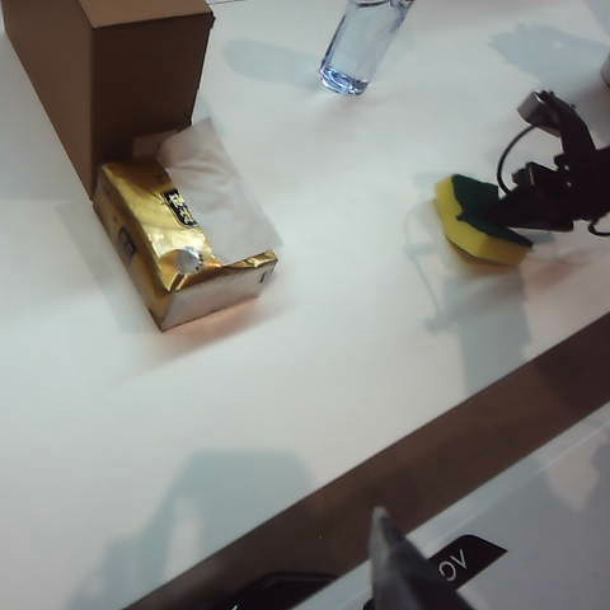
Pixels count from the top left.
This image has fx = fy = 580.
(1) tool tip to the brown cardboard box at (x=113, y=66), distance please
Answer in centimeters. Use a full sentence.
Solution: The brown cardboard box at (x=113, y=66) sits 37.9 centimeters from the gripper's fingertips.
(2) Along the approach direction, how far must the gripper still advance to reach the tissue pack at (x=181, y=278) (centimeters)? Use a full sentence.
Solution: Projected onto the approach axis, the distance from the fingertips to the tissue pack at (x=181, y=278) comes to 32.2 centimeters.
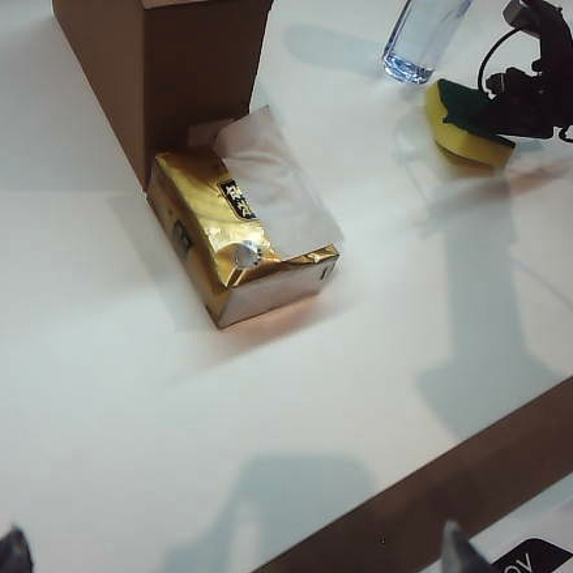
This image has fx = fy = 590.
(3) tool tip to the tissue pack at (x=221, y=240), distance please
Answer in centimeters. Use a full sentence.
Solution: The tissue pack at (x=221, y=240) sits 35.5 centimeters from the gripper's fingertips.
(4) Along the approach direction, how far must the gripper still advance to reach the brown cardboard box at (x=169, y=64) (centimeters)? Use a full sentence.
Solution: Projected onto the approach axis, the distance from the fingertips to the brown cardboard box at (x=169, y=64) comes to 37.5 centimeters.
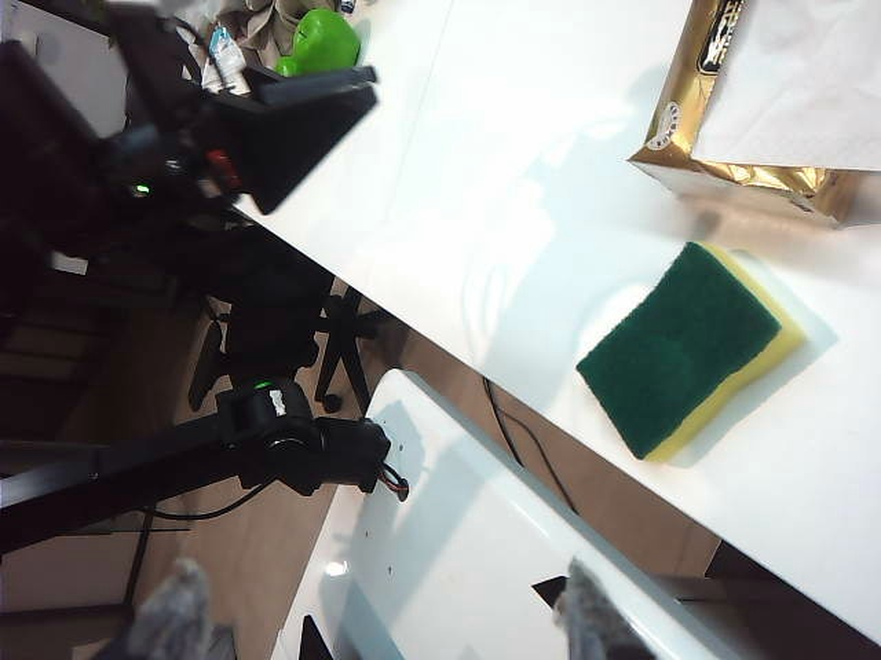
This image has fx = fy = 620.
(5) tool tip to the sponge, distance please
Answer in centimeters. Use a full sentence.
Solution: The sponge sits 26.4 centimeters from the gripper's fingertips.
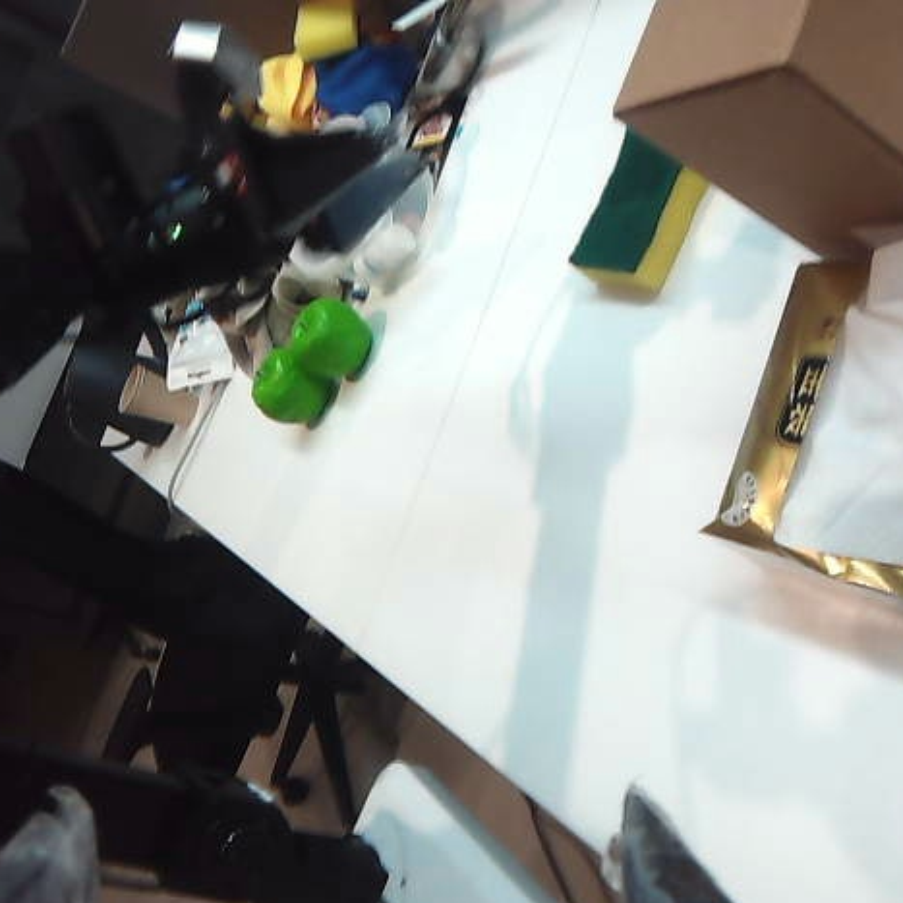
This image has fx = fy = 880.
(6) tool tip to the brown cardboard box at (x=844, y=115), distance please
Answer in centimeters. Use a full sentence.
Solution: The brown cardboard box at (x=844, y=115) sits 27.9 centimeters from the gripper's fingertips.
